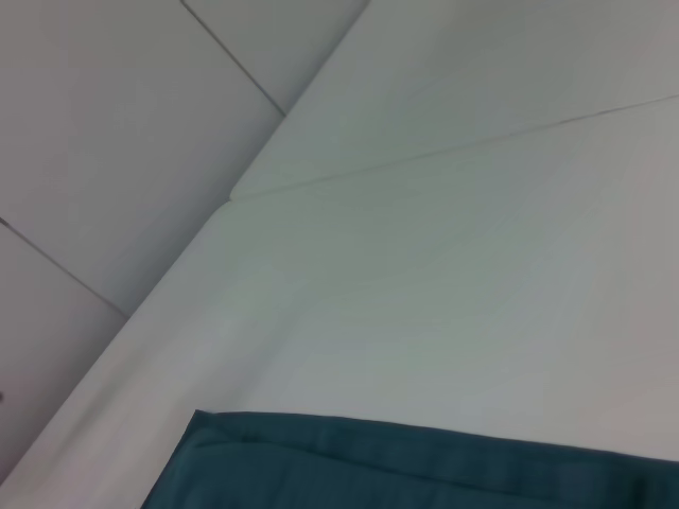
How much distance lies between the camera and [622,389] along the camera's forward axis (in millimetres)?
307

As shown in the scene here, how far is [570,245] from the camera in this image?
0.40m

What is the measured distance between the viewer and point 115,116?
34.57 inches

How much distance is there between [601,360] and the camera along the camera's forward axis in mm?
326

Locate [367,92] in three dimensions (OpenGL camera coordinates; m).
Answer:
(0.029, 0.214, -0.839)

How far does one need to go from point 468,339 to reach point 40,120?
0.67 meters

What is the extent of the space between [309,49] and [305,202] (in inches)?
16.63

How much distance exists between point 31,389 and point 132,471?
33.3 centimetres

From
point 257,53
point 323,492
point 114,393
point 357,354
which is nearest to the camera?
point 323,492

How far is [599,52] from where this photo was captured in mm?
528

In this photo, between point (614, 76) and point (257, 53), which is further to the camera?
point (257, 53)

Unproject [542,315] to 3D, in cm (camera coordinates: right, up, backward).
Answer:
(11.4, -3.4, -37.2)

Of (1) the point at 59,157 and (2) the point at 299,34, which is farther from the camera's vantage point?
(2) the point at 299,34

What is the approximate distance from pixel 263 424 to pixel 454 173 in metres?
0.26

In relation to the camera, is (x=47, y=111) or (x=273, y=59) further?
(x=273, y=59)

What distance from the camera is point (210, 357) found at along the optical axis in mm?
622

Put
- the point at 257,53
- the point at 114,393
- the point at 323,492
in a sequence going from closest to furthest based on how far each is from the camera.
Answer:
the point at 323,492, the point at 114,393, the point at 257,53

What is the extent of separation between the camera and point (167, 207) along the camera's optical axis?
3.047 ft

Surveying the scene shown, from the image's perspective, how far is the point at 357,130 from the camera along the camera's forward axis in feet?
2.54

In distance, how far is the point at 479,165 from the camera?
0.53 meters

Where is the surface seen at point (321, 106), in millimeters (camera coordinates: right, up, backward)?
(-34, 219, -934)

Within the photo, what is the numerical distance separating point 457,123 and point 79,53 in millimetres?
528

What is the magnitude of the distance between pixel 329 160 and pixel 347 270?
24.8 cm
